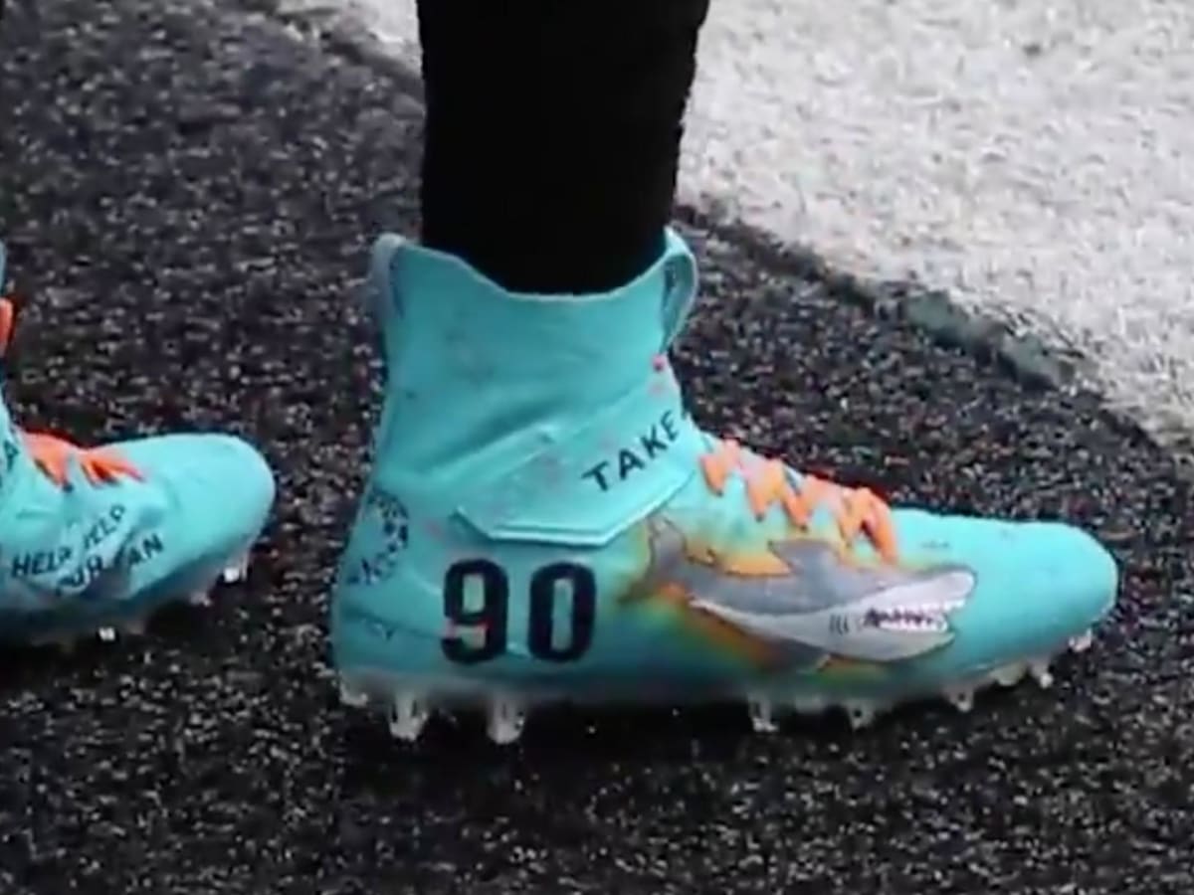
Q1. what depth is the high-top cleat @ <649, 532> at
[A] 0.7 feet [B] 2.7 feet [C] 5.3 feet [D] 1.4 feet
A1. [C] 5.3 feet

Q2. the camera and the cleat sole @ <757, 704> less than 7 feet apart?
[A] Yes [B] No
A2. [A] Yes

Q3. What distance is the spot at <100, 337> from the camera at?
[A] 2.0 feet [B] 6.3 feet [C] 2.9 feet [D] 4.3 feet
A3. [B] 6.3 feet

Q4. Which is nearer in depth, the spot at <825, 210> or the spot at <703, 562>?
[A] the spot at <825, 210> [B] the spot at <703, 562>
A4. [B] the spot at <703, 562>

Q5. How far is the spot at <456, 155> from where the picture was taken?
[A] 2.6 feet [B] 5.1 feet
A5. [B] 5.1 feet

Q6. Can you measure the high-top cleat @ <649, 532> to the cleat sole @ <757, 704>?
[A] 0.2 feet [B] 0.4 feet [C] 0.3 feet [D] 0.6 feet
A6. [C] 0.3 feet

Q7. how far is it the spot at <703, 562> to the spot at <456, 155>
[A] 0.7 feet [B] 0.1 feet [C] 0.2 feet [D] 0.4 feet
A7. [A] 0.7 feet

